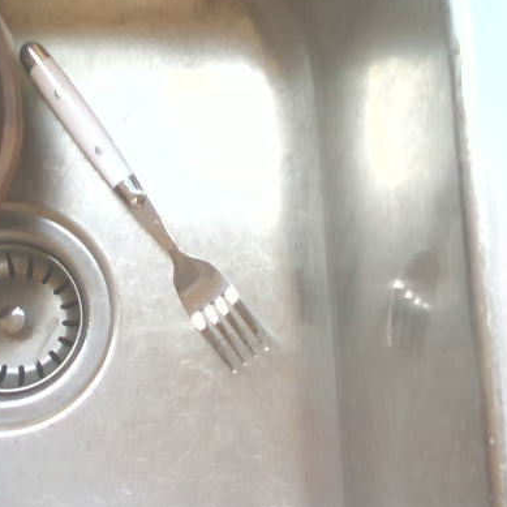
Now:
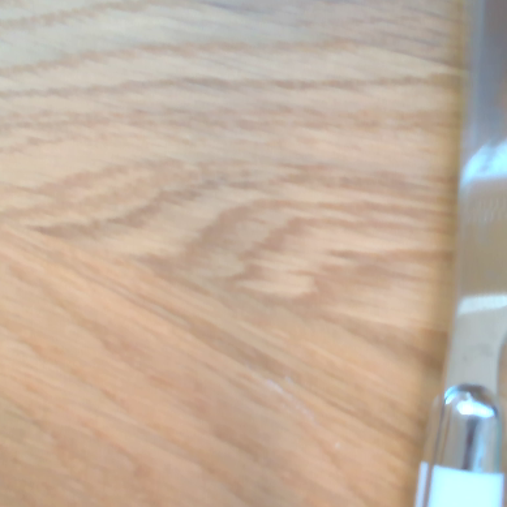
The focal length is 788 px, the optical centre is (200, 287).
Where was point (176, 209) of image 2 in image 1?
out of view
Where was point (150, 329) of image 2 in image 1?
out of view
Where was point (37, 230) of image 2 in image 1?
out of view
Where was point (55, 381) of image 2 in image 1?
out of view
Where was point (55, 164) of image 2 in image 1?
out of view
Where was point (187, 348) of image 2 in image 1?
out of view
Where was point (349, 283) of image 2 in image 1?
out of view
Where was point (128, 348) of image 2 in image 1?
out of view
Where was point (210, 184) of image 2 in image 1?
out of view
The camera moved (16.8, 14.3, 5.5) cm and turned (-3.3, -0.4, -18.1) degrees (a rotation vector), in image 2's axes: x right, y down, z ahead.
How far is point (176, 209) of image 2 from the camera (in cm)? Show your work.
Match in image 1: out of view, so can't triangulate
Estimated depth ≈ 14.7 cm
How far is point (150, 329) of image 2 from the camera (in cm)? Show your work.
Match in image 1: out of view, so can't triangulate
Estimated depth ≈ 14.6 cm
